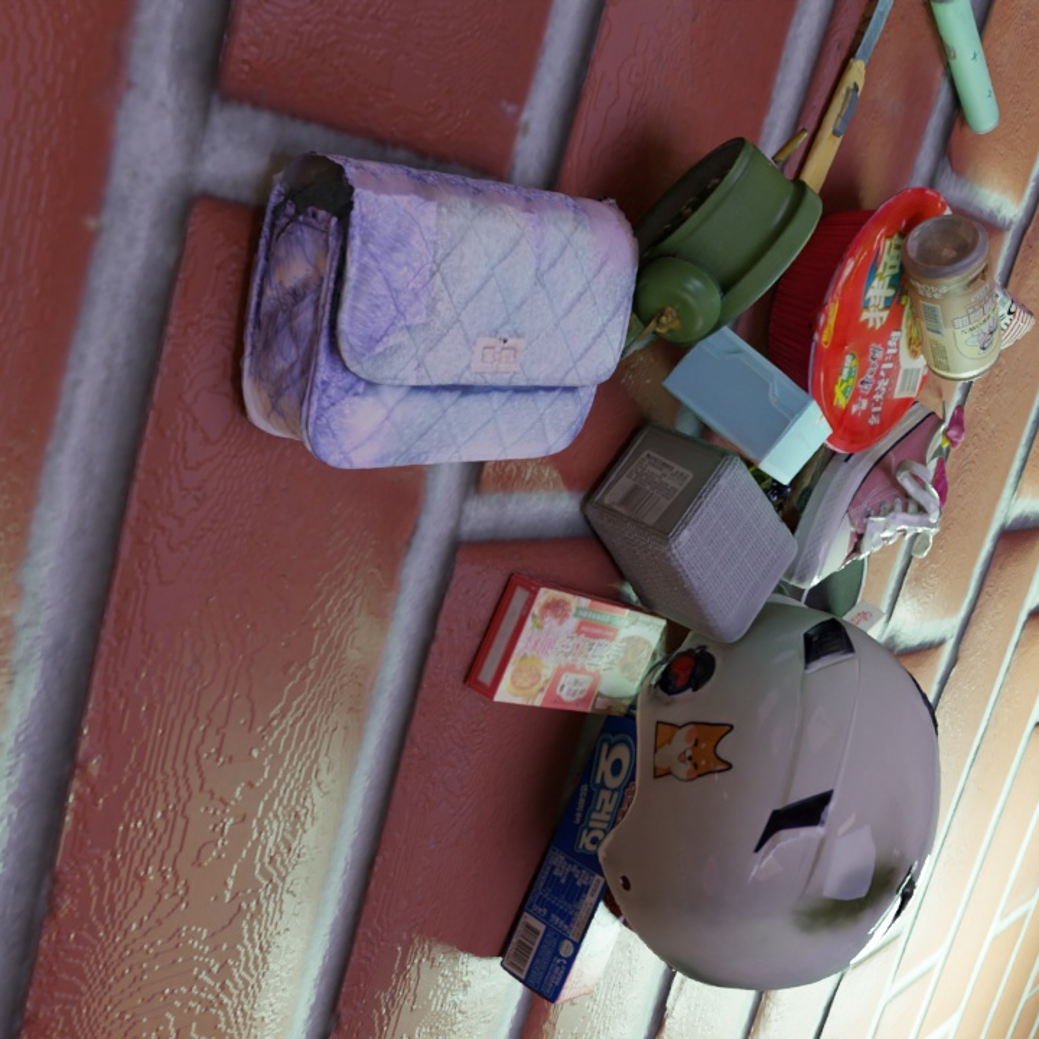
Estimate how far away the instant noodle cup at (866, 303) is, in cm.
94.7
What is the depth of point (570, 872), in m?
0.915
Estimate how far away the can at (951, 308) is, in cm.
92.2
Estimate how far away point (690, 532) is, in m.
0.808
